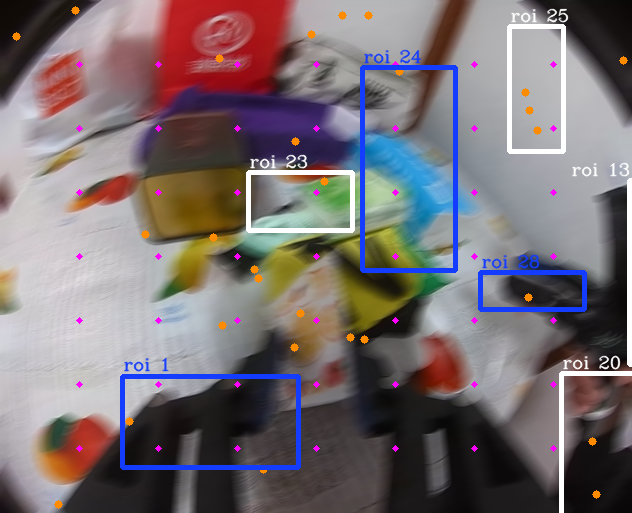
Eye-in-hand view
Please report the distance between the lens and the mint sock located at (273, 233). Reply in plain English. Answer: The distance between the lens and the mint sock located at (273, 233) is 0.17 m.
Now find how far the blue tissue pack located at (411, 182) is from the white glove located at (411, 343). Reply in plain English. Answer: The direct distance between the white glove located at (411, 343) and the blue tissue pack located at (411, 182) works out to 0.15 m.
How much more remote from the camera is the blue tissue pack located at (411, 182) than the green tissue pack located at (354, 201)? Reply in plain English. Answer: How much farther the blue tissue pack located at (411, 182) is than the green tissue pack located at (354, 201) from the camera: 0.06 m.
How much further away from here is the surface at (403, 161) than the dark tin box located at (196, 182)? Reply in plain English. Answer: The surface at (403, 161) is more remote from the camera than the dark tin box located at (196, 182) by 0.09 m.
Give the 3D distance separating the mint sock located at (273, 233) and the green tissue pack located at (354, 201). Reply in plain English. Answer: The 3D distance between the mint sock located at (273, 233) and the green tissue pack located at (354, 201) comes to 0.06 m.
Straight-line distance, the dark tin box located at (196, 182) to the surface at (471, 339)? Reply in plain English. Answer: The surface at (471, 339) lies at a distance from the dark tin box located at (196, 182) of about 0.25 m.
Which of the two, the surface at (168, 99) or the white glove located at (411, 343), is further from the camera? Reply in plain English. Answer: Of the two, the surface at (168, 99) and the white glove located at (411, 343), the farther is the surface at (168, 99).
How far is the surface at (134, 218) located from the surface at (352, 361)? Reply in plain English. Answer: As the crow flies, the surface at (134, 218) to the surface at (352, 361) is 0.20 m.
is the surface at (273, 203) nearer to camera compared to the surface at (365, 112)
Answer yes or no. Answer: yes
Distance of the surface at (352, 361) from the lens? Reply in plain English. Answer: Looking through the camera, the surface at (352, 361) is about 0.09 m away.
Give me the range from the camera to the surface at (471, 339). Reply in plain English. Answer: The surface at (471, 339) sits 0.18 m from the camera.
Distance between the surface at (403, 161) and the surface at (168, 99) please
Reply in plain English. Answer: The distance from the surface at (403, 161) to the surface at (168, 99) is 0.42 m.
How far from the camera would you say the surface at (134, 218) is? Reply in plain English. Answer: From the viewpoint of this photo, the surface at (134, 218) is 0.17 m away.
